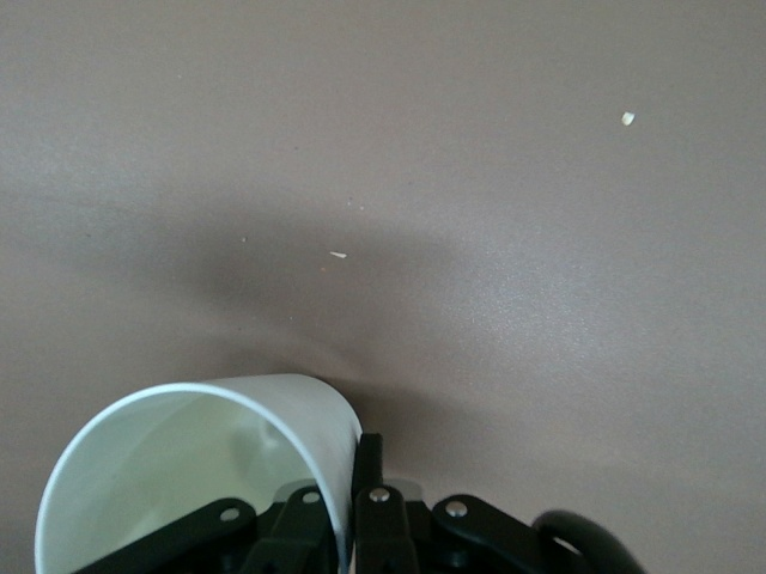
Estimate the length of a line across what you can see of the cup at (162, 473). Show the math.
Actual size ≈ 8.0 cm
Edges: (51, 474), (350, 473)
Size in pixels = sqrt((350 - 51)^2 + (474 - 473)^2) = 299 px
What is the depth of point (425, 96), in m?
0.181
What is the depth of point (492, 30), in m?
0.181
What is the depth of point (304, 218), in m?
0.183
